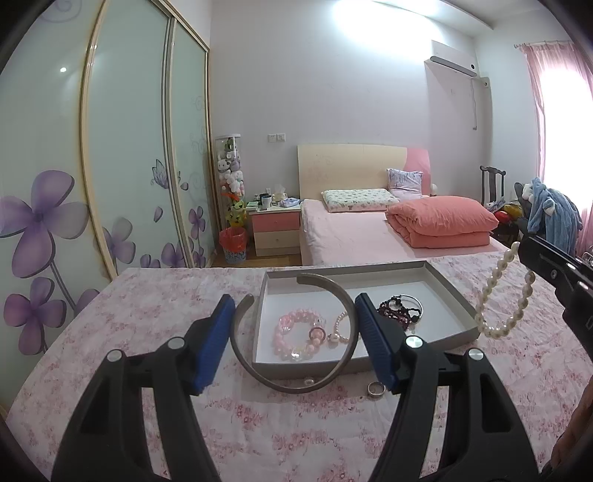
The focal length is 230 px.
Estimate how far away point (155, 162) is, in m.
1.156
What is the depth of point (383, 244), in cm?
128.5
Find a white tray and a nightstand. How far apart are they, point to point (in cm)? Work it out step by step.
White tray: pixel (447, 325), depth ~ 28.0 cm
Nightstand: pixel (277, 226), depth ~ 206.4 cm
Gap across the image ~ 48.7 cm
Depth gap = 206.4 - 28.0 = 178.4 cm
Total distance = sqrt(gap across the image**2 + depth gap**2) = sqrt(48.7**2 + 178.4**2) = 184.9 cm
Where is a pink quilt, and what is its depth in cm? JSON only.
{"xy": [328, 434], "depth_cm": 16.4}
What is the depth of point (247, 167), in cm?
219.4
